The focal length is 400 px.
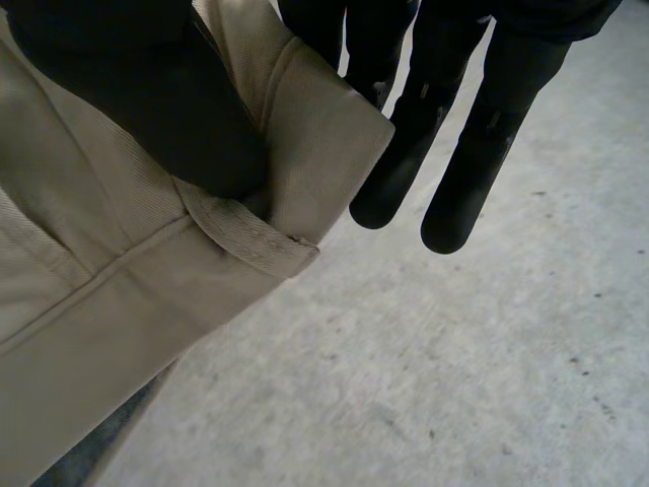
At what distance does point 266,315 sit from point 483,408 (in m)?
0.35

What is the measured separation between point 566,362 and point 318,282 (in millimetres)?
408

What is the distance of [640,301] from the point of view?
66.8 centimetres

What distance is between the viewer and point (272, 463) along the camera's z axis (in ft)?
1.84

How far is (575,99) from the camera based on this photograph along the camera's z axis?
0.92 meters

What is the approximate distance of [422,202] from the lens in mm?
759

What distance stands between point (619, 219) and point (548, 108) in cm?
31.0

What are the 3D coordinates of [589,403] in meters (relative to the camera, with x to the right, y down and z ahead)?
(0.398, 0.242, 0.586)

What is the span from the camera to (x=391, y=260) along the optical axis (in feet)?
2.29

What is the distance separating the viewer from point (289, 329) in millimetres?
630

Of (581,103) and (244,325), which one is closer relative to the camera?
(244,325)

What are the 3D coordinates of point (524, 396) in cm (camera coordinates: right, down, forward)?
(30.5, 23.3, 59.2)

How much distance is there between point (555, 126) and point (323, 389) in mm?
755

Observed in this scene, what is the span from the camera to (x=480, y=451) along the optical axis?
1.823 ft

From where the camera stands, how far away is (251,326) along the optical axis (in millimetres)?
630

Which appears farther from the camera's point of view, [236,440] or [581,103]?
[581,103]

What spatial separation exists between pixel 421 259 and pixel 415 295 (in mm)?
70

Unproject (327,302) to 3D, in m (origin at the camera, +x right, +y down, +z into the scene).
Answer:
(0.010, 0.102, 0.654)

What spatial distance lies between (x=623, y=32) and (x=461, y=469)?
1163 millimetres

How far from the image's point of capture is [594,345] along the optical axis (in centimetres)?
63.2

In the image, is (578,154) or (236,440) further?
(578,154)
